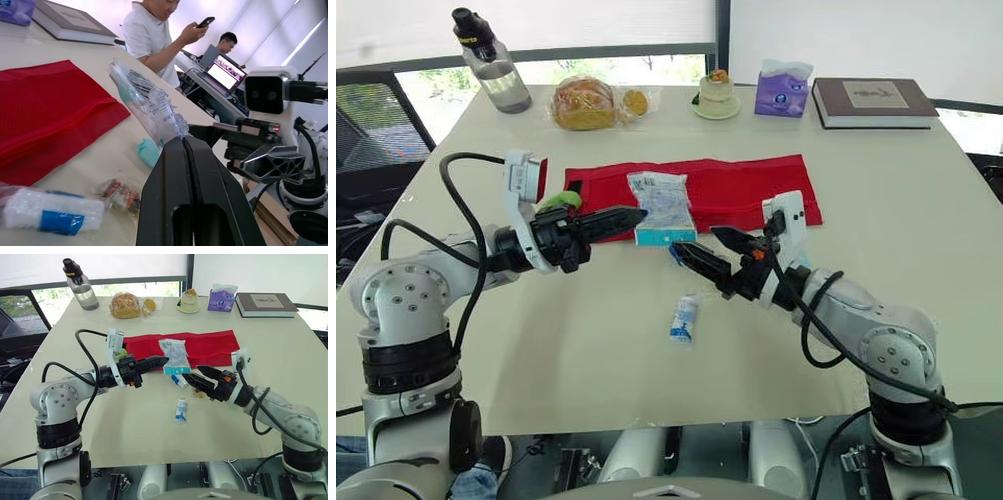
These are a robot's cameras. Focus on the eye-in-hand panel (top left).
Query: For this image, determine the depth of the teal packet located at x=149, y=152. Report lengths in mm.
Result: 337 millimeters.
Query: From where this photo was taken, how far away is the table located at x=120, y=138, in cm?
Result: 33.6 centimeters.
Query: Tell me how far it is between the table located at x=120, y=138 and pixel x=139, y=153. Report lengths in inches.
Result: 1.6 inches.
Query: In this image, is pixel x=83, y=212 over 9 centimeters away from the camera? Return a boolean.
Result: True
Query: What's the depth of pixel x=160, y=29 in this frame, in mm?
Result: 1019 millimeters.
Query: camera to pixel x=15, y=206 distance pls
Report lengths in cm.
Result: 17.1 centimeters.
